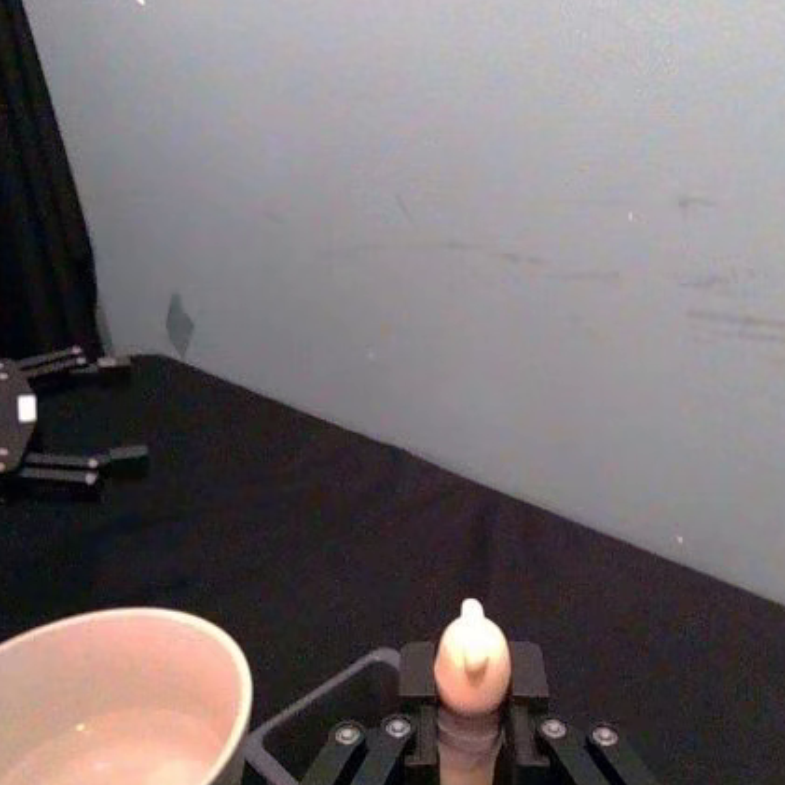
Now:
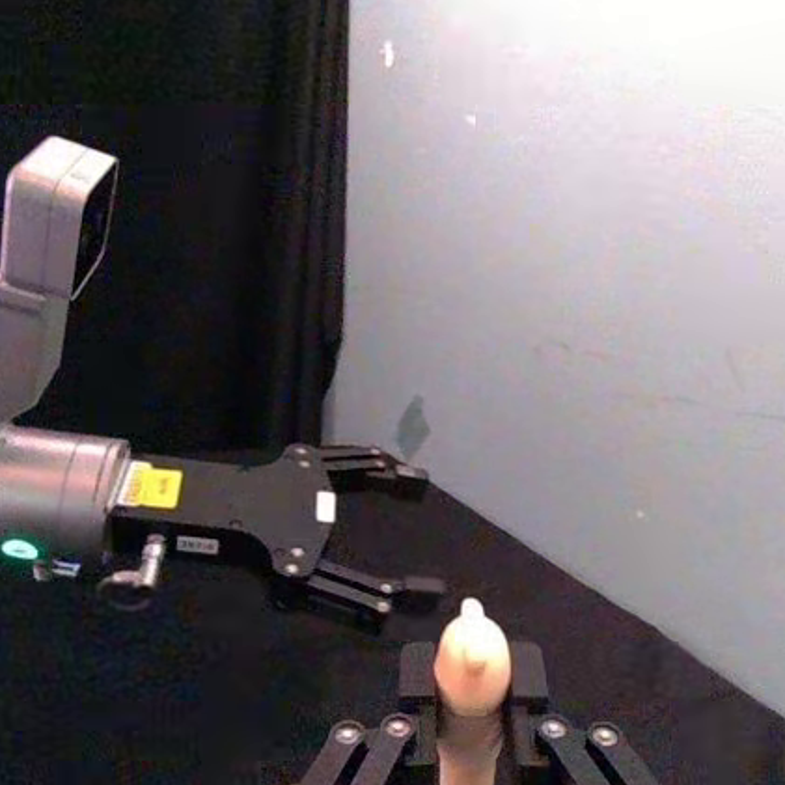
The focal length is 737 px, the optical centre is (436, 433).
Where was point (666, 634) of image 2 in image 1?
[413, 453]
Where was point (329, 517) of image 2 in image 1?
[31, 416]
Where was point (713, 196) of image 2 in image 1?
[353, 51]
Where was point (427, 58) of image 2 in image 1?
out of view
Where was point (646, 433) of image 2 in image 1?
[356, 283]
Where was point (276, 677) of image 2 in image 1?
[54, 571]
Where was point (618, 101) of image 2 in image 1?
out of view
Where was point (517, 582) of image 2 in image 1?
[282, 441]
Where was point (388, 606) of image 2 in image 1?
[95, 477]
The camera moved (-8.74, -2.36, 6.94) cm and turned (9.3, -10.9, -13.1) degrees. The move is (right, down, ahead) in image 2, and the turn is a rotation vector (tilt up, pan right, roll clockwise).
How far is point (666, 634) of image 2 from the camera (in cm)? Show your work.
In image 1: (413, 453)
Lens distortion: small
Corrected for the turn = (413, 453) rotated by (-9.3, 10.9, 13.1) degrees = (536, 585)
Parallax in x = 536 - 666 = -130 px
Pixels from centre = 536 - 436 = 100 px
Depth = (focal length * move right - pixels from centre * move ahead) / parallax = (737 * (-8.74) - 100 * 6.94) / (-130) = (-6441.38 - 694) / (-130) = -7135.38 / (-130) = 54.9 cm
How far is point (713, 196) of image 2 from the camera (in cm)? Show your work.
In image 1: (353, 51)
Lens distortion: small
Corrected for the turn = (353, 51) rotated by (-9.3, 10.9, 13.1) degrees = (564, 197)
Parallax in x = 564 - 713 = -149 px
Pixels from centre = 564 - 436 = 128 px
Depth = (focal length * move right - pixels from centre * move ahead) / parallax = (737 * (-8.74) - 128 * 6.94) / (-149) = (-6441.38 - 888.32) / (-149) = -7329.7 / (-149) = 49.2 cm
